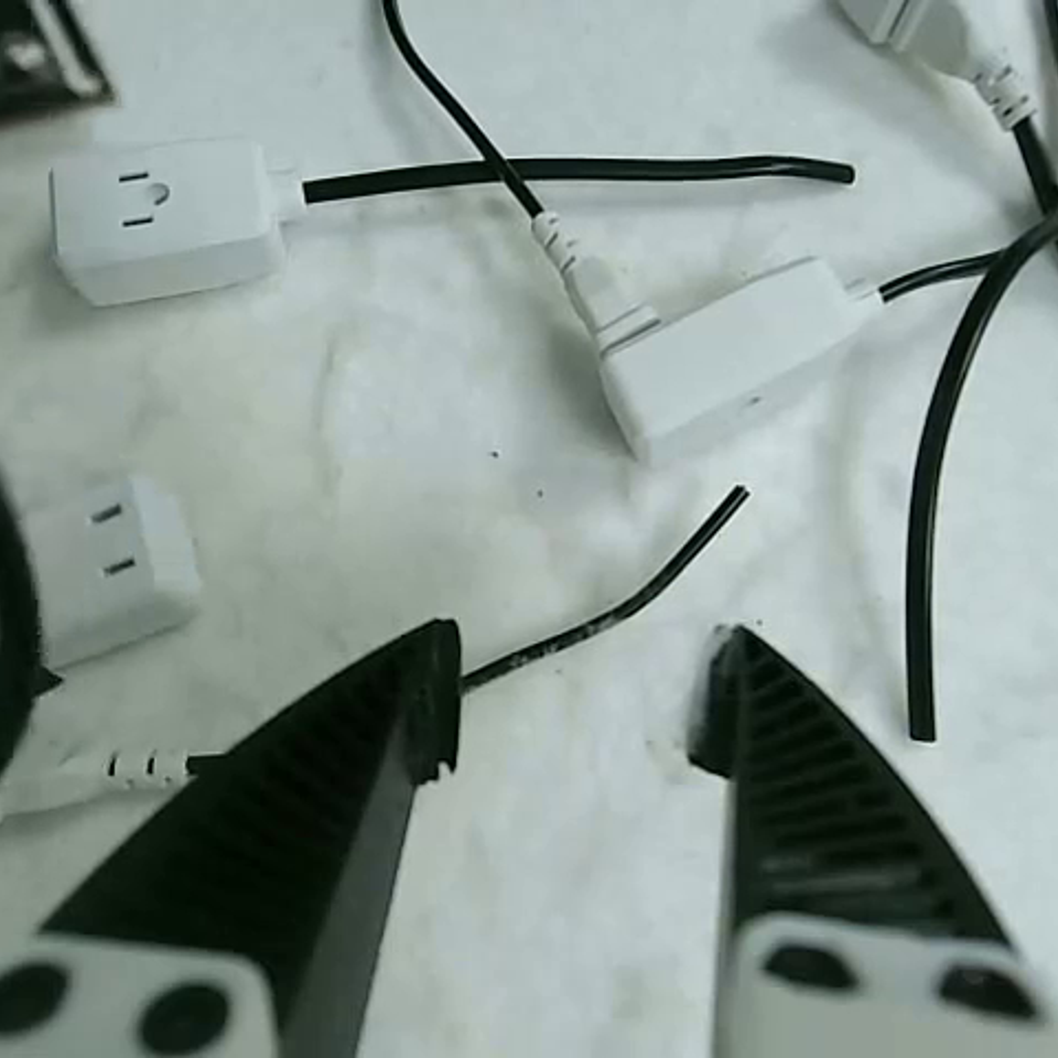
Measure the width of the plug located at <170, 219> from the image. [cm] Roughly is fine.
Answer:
About 3 cm.
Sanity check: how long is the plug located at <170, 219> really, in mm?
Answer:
It comes to about 57 mm.
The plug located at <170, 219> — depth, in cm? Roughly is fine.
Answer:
Its depth is about 23 cm.
